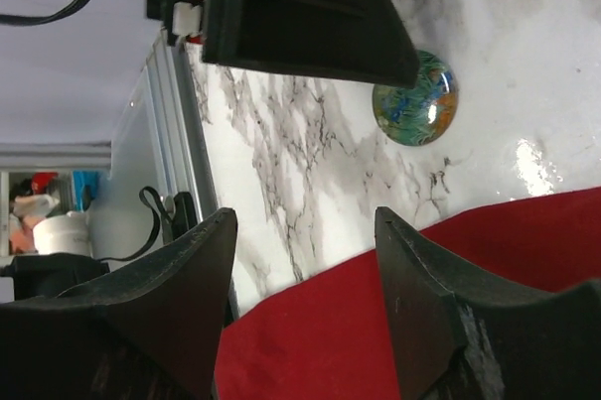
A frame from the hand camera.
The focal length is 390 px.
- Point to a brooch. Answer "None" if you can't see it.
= (416,111)
